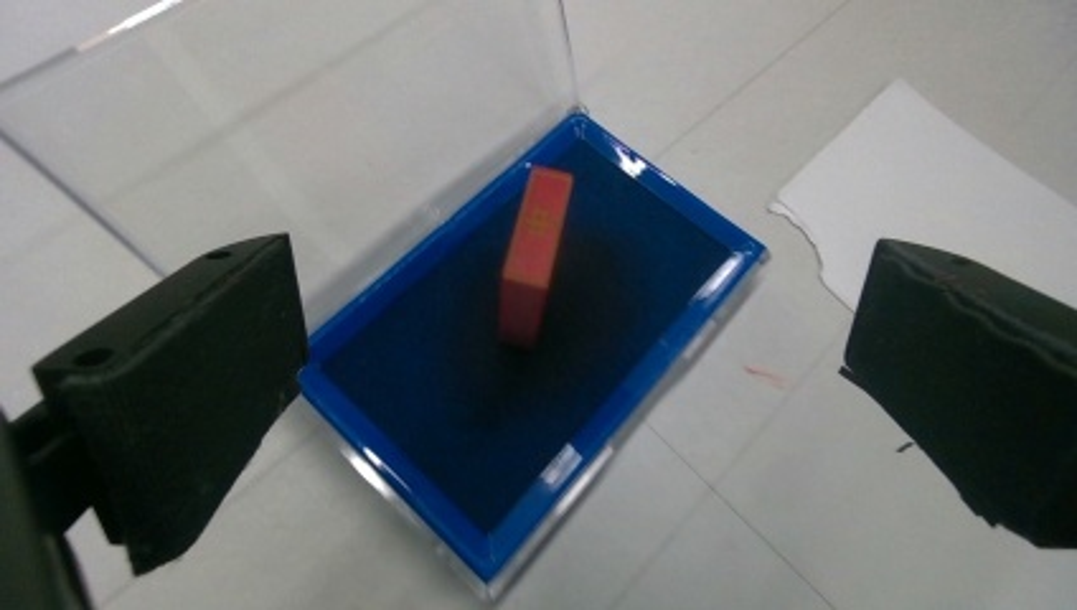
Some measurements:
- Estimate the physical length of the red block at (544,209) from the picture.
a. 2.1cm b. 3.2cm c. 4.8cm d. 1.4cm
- c. 4.8cm
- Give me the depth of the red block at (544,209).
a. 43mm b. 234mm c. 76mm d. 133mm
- d. 133mm
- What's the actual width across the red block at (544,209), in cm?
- 1.0cm
